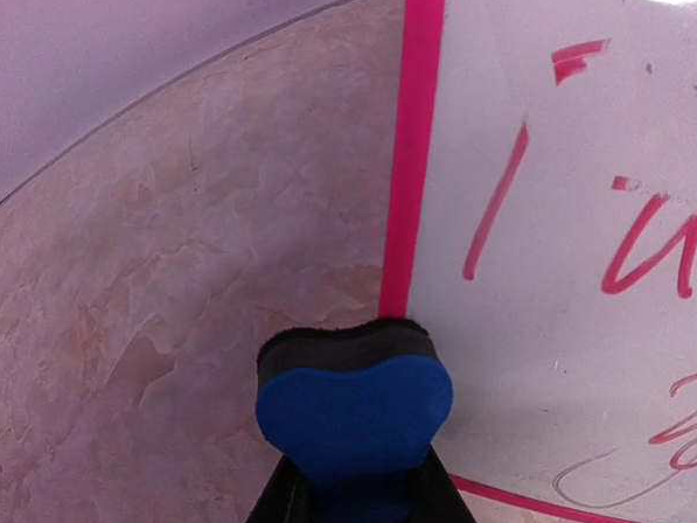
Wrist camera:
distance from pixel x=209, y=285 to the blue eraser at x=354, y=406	13.1 cm
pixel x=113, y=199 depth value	22.4 cm
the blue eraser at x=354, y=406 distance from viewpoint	7.2 cm
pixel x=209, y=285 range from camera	18.4 cm
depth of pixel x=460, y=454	10.7 cm
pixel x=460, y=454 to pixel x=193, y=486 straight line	11.2 cm
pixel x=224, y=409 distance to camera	15.9 cm
